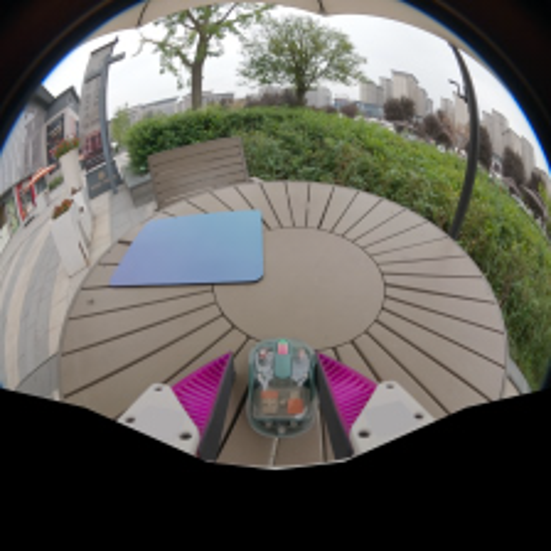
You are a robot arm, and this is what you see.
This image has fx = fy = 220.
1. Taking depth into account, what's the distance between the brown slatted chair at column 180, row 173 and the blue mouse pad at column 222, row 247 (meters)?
0.78 metres.
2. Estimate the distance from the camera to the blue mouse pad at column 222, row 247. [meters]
0.34 metres.
